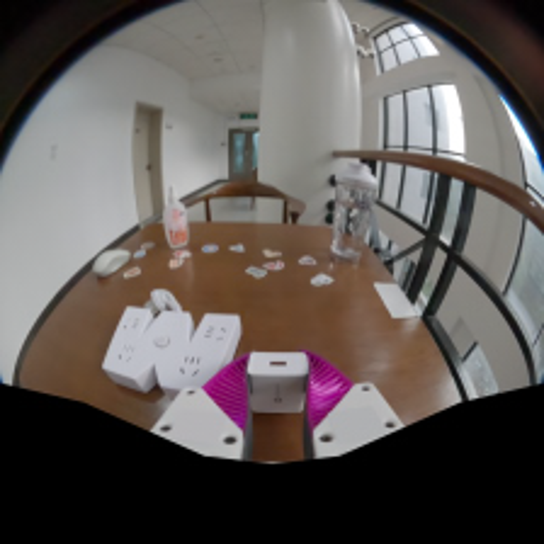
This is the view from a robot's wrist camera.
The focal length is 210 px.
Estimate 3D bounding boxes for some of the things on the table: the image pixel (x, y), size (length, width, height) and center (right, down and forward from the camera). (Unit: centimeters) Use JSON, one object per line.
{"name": "white power strip", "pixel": [142, 341], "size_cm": [10.6, 10.1, 3.5], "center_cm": [-14.0, 9.1, 20.2]}

